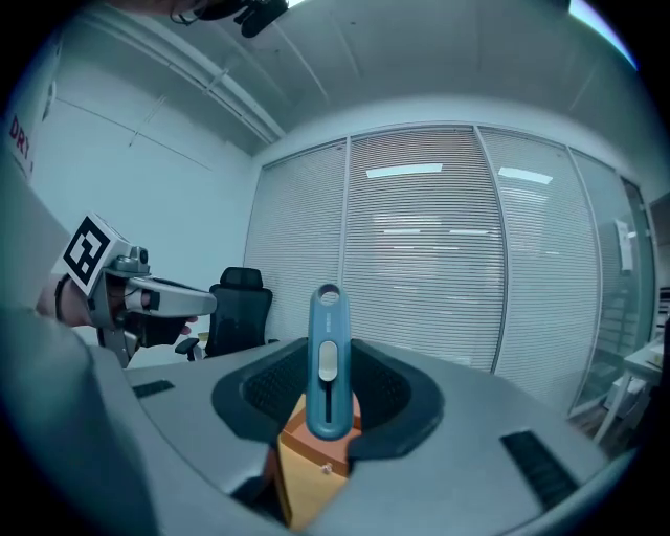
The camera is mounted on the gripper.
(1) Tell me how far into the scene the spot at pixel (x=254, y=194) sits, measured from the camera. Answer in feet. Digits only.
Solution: 5.3
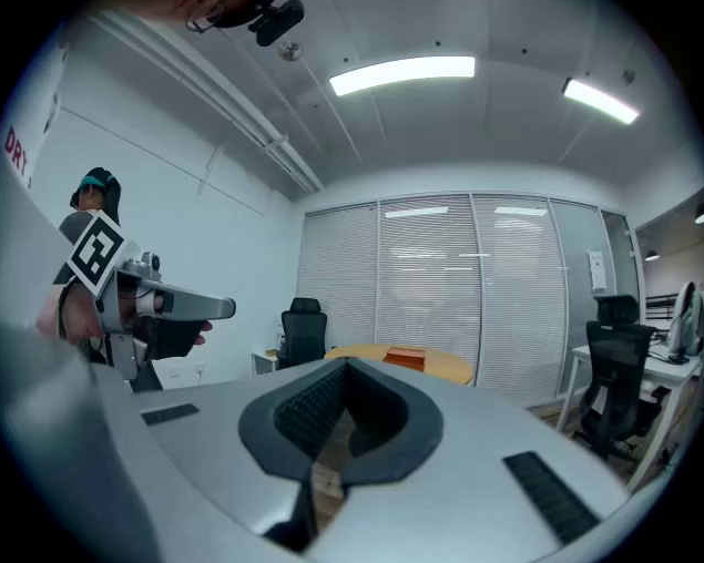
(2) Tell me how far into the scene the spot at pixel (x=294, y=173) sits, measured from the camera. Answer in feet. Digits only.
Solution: 6.4
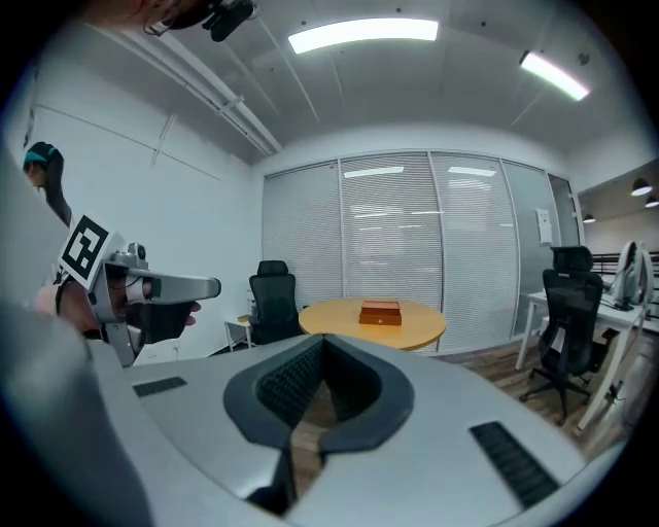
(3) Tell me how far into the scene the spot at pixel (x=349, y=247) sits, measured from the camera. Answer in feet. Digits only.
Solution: 5.6
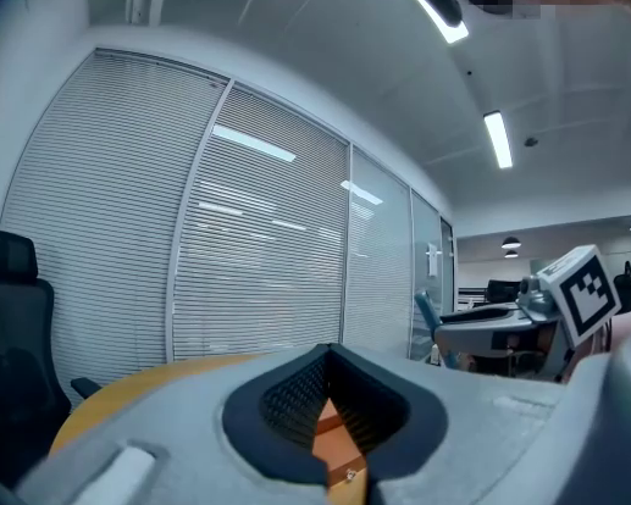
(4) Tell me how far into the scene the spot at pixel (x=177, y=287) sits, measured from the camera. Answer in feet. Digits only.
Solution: 2.6
